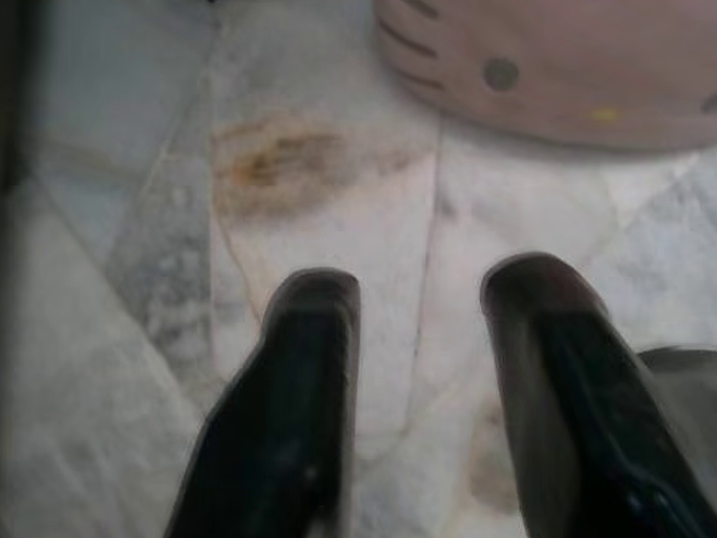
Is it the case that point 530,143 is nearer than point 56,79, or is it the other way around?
point 530,143

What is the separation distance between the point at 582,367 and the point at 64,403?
0.72 m

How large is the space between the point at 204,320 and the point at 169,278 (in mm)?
62

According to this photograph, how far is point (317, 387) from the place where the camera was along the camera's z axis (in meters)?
0.07

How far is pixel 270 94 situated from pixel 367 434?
0.39 meters

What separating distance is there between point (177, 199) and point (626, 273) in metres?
0.50

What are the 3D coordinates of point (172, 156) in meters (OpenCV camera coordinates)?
(-0.210, -0.128, 0.661)

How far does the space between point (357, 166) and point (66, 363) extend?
0.40 metres

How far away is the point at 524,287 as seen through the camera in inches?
3.39

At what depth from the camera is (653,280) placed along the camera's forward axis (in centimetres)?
59.6

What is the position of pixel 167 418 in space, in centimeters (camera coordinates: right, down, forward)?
(-21.2, 16.7, 66.0)

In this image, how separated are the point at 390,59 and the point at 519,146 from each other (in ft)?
0.55

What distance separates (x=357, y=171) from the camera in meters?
0.63

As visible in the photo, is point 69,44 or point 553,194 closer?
point 553,194

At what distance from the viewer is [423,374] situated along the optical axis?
2.044 feet

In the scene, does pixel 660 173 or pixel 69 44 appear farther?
pixel 69 44

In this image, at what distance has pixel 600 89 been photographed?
0.47m

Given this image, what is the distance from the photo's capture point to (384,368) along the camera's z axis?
62.8 centimetres

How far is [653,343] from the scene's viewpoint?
597 mm

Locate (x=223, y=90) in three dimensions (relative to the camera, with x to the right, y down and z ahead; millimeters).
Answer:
(-152, -201, 654)

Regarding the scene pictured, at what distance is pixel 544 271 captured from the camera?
9.0 cm
